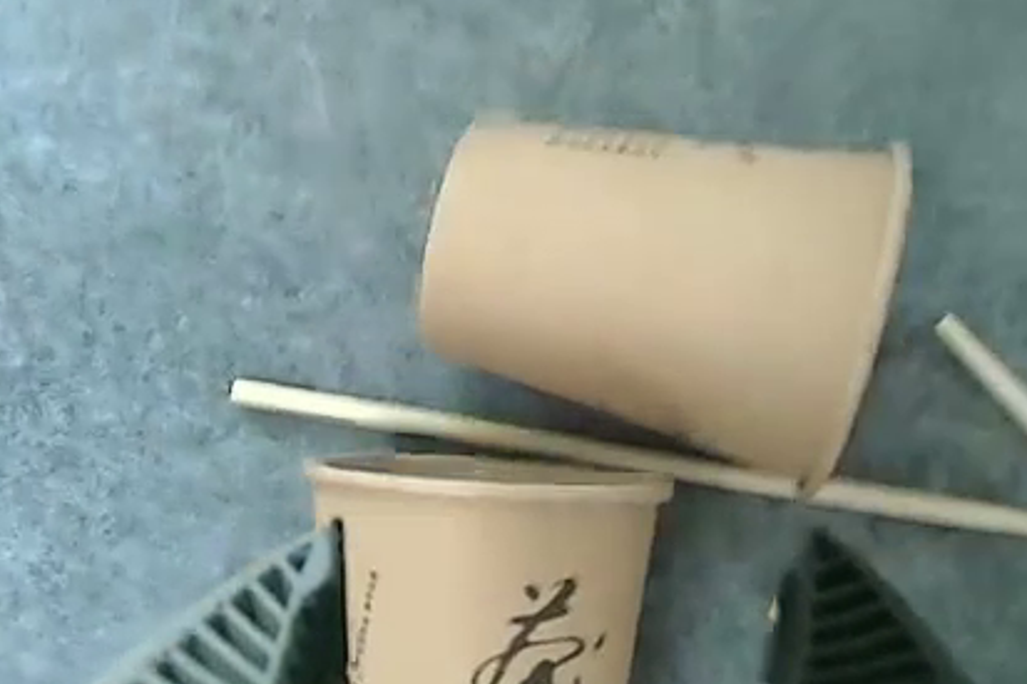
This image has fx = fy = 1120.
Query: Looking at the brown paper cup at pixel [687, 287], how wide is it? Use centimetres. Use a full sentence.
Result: From the image, the width of the brown paper cup at pixel [687, 287] is estimated at 5.5 cm.
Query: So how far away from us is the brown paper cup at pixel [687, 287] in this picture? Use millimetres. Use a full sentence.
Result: The estimated depth of the brown paper cup at pixel [687, 287] from the camera is 202 mm.
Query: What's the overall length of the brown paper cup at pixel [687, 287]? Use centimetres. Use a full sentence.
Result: The estimated length of the brown paper cup at pixel [687, 287] is 8.5 cm.
